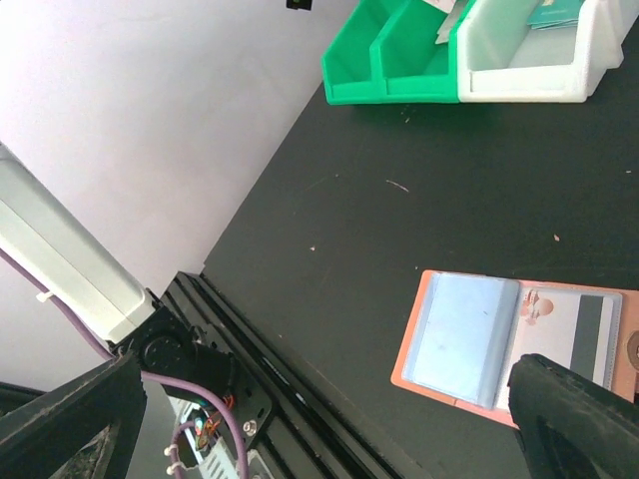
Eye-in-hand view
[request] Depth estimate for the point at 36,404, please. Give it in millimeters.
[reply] Estimated at 67 millimeters.
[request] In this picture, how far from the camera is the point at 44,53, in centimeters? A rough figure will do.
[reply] Approximately 54 centimeters.
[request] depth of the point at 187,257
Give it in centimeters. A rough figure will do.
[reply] I'd estimate 73 centimeters.
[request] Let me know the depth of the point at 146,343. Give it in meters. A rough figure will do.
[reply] Close to 0.37 meters.
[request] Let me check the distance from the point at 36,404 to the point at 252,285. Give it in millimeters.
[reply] The distance is about 481 millimeters.
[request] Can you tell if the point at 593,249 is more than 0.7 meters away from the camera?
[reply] No.
